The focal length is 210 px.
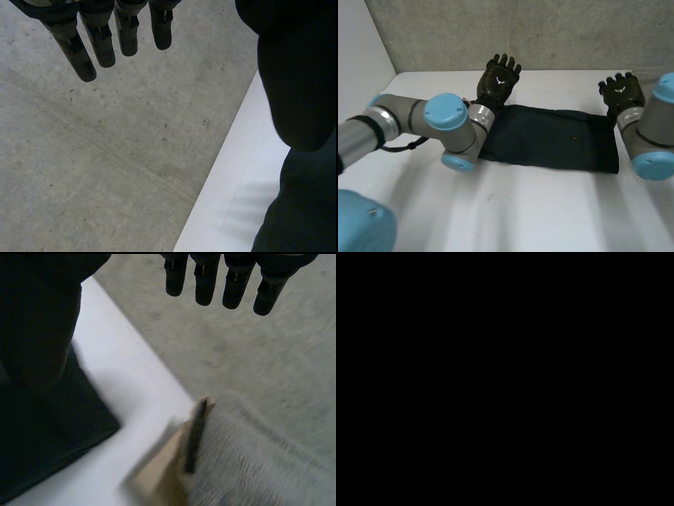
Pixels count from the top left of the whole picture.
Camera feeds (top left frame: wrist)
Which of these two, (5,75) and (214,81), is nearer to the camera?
(5,75)

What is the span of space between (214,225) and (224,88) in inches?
16.73

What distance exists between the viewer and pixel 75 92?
535 millimetres

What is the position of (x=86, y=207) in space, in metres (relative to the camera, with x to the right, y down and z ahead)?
(-0.186, 0.182, 0.466)

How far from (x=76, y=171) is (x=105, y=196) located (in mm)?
91

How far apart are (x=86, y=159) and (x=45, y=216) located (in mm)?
144

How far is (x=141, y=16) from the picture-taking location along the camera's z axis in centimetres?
65.5

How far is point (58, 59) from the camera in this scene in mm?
549

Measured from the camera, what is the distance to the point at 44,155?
475 mm

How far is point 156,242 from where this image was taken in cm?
48.0

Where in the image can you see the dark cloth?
(307, 210)

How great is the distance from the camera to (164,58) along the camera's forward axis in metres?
0.632

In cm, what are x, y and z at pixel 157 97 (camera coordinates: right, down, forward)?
(-3.1, -8.7, 58.8)

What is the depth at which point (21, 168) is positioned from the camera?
17.97 inches

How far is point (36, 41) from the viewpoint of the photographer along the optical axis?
550 millimetres

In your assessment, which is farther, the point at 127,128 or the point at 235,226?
the point at 127,128

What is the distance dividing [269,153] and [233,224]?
0.129m

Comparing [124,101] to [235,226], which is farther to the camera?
[124,101]
